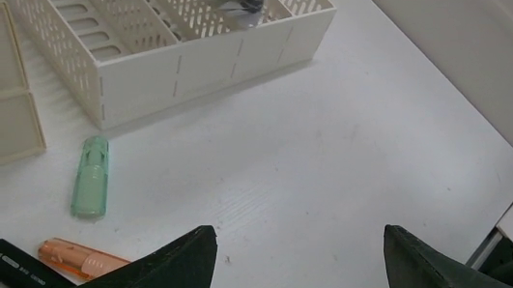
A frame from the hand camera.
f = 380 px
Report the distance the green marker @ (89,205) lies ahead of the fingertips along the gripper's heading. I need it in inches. 4.6 in.
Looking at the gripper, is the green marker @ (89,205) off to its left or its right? Left.
